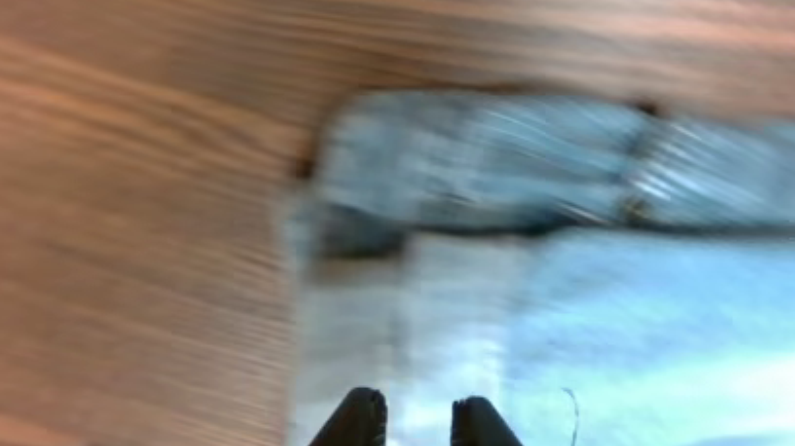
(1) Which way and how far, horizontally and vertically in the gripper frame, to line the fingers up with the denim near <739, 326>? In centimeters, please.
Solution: Right 11.2 centimeters, down 6.6 centimeters.
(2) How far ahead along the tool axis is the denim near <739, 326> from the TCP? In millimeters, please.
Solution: Roughly 109 millimeters.
